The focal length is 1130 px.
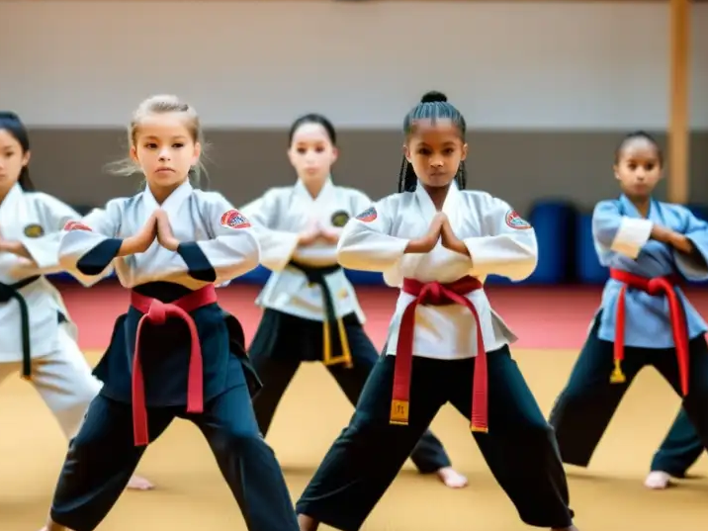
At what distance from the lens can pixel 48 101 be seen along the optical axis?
11280 mm

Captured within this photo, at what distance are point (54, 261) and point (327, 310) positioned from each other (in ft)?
3.30

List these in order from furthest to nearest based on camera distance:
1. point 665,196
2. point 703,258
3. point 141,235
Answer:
1. point 665,196
2. point 703,258
3. point 141,235

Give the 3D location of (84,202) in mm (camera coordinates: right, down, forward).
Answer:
(-2697, -634, 11390)

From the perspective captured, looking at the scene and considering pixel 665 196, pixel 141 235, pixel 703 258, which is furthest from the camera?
pixel 665 196

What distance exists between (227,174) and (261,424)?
7.52 m

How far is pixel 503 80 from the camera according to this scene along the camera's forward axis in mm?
11219

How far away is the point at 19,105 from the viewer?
11264 mm

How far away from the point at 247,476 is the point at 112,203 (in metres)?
0.82

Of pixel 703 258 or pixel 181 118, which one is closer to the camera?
pixel 181 118

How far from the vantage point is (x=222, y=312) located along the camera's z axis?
299 centimetres

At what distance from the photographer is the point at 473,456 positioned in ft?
13.9

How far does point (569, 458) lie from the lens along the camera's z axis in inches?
151

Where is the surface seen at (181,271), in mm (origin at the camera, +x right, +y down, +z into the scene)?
(-435, 15, 2865)

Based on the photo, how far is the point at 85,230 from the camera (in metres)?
2.88

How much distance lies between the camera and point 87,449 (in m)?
2.87

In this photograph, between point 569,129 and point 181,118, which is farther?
point 569,129

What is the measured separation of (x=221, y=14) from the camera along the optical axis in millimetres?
11139

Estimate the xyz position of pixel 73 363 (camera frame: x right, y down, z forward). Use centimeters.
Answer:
(-89, 31, 364)

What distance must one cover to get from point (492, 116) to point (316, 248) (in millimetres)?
7431

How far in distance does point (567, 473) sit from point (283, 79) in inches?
308

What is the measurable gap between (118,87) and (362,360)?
25.8ft

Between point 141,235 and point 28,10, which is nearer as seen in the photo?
point 141,235
